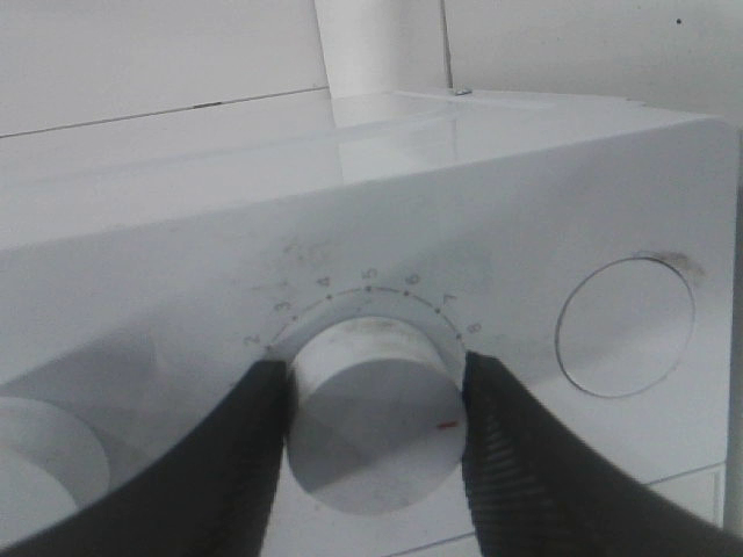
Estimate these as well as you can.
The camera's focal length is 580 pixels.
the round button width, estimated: 3.6 cm
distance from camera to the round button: 13.8 cm
